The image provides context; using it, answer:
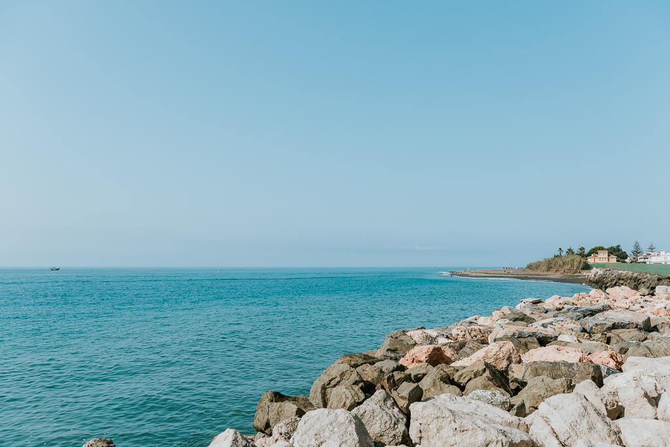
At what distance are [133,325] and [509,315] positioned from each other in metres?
28.4

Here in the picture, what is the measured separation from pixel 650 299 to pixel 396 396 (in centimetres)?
3397

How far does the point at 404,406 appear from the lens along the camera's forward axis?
32.1 ft

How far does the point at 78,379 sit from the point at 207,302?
34100 mm

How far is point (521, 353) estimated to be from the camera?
15.5 metres

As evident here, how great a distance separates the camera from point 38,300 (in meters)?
57.2

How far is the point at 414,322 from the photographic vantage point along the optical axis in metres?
31.5

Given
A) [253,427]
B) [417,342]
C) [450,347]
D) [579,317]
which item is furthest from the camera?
[579,317]

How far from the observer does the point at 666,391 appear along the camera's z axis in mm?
9094

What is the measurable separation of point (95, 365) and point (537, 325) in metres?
22.7

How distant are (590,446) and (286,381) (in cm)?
1196

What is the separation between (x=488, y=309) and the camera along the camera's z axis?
134 ft

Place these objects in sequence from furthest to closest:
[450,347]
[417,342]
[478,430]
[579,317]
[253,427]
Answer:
[579,317] > [417,342] > [450,347] > [253,427] > [478,430]

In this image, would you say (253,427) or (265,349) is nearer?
(253,427)

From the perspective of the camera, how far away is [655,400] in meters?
8.84

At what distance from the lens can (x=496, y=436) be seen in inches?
279

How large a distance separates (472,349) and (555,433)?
29.1ft

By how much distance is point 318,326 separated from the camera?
30.8 m

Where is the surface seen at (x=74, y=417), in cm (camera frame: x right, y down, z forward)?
(-867, 644, 1316)

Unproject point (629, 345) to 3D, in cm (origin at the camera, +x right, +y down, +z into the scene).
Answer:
(1098, 453, 1474)

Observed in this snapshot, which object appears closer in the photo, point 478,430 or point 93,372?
point 478,430

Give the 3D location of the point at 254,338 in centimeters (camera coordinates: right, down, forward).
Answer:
(-519, 745, 2561)

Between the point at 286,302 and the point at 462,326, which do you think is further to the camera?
the point at 286,302
